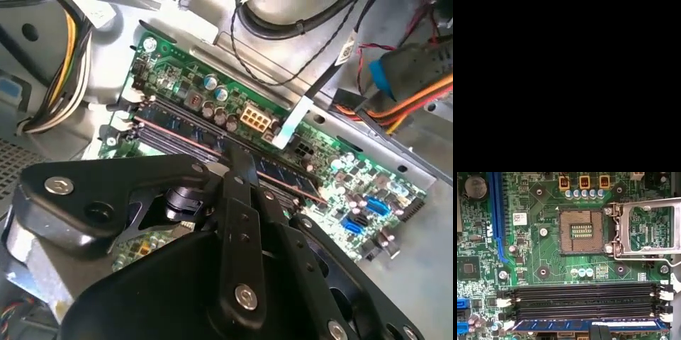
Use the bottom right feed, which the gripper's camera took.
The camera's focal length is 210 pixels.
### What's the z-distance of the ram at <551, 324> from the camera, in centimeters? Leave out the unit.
19.1

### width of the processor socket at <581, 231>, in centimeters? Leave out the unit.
4.0

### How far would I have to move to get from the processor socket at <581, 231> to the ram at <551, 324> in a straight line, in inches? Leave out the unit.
3.6

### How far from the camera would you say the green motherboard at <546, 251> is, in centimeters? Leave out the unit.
20.0

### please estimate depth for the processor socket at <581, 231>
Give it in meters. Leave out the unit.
0.198

